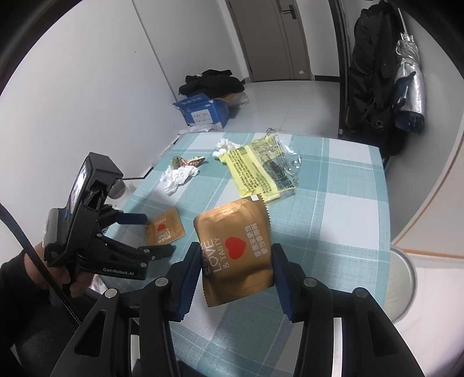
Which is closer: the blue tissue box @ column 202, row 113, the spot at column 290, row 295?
the spot at column 290, row 295

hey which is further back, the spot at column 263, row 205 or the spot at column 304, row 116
the spot at column 304, row 116

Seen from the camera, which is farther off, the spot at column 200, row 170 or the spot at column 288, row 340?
the spot at column 200, row 170

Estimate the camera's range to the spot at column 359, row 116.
0.311 meters

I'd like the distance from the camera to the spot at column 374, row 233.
0.155 meters

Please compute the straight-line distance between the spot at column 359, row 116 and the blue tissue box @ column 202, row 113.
1.115 meters

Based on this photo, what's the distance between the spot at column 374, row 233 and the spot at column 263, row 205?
0.143 meters

